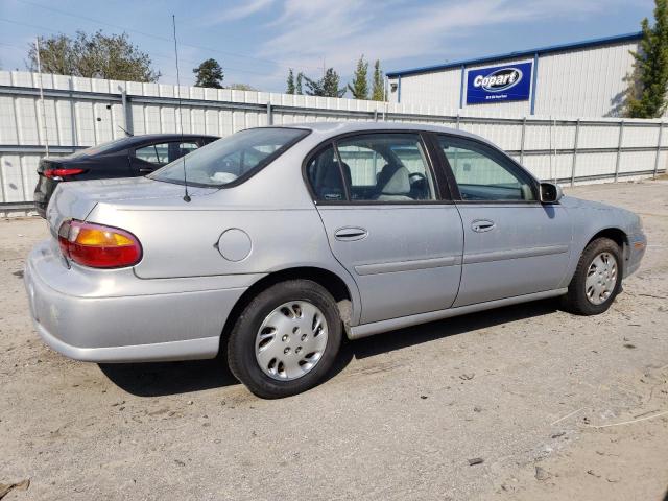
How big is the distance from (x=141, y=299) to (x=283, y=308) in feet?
2.58

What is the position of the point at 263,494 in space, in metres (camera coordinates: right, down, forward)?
(-0.30, 1.05, 2.36)

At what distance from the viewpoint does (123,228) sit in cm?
263

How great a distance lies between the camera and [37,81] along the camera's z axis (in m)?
9.62

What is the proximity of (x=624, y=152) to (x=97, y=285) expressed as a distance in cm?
2263

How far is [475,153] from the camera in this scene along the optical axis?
412 centimetres

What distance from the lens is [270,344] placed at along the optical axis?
309 centimetres

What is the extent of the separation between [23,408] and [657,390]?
3.70 meters

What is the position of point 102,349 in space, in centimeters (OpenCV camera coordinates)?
(-113, 48, 268)

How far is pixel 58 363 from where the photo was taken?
11.9 ft

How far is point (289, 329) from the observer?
3.12 metres

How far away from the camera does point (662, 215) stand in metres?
11.9

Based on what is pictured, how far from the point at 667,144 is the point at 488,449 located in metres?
24.9

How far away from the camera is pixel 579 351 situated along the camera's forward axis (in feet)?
13.2

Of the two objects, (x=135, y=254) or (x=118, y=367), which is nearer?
(x=135, y=254)

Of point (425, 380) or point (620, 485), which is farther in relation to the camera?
point (425, 380)

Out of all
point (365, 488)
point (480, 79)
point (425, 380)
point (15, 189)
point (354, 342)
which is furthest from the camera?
point (480, 79)

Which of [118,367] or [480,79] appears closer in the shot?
[118,367]

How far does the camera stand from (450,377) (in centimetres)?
354

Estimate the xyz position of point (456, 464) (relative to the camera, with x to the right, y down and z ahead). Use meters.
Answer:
(0.58, 1.01, 2.59)

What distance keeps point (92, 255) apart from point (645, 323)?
435 cm

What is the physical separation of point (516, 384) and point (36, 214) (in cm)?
950

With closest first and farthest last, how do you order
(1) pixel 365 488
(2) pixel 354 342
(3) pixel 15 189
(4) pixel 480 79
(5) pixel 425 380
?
(1) pixel 365 488 < (5) pixel 425 380 < (2) pixel 354 342 < (3) pixel 15 189 < (4) pixel 480 79
